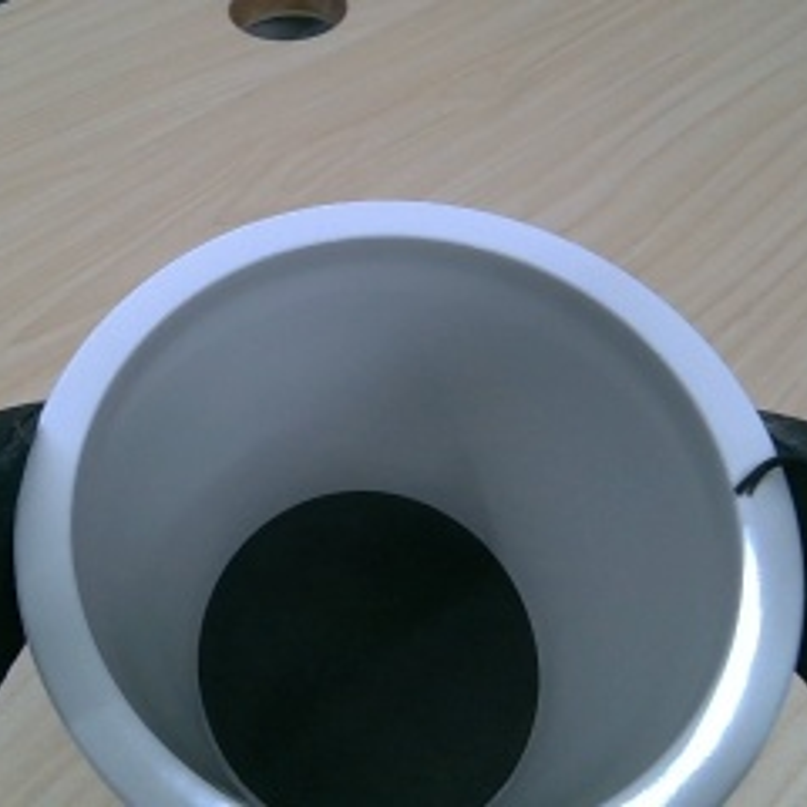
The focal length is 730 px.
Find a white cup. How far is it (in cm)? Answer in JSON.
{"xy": [381, 344], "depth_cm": 11.0}
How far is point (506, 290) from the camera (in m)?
0.097
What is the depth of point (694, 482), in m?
0.087
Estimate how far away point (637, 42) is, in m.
0.293
